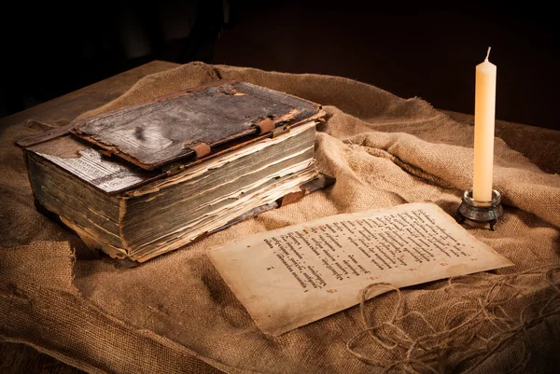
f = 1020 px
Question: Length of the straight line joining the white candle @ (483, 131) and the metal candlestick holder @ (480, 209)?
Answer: 90mm

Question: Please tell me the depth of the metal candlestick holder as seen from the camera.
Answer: 1115mm

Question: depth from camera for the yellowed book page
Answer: 1036mm

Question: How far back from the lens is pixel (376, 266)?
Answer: 1027mm

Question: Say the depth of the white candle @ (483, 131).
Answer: 1086mm

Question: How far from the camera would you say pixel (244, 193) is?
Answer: 1143mm

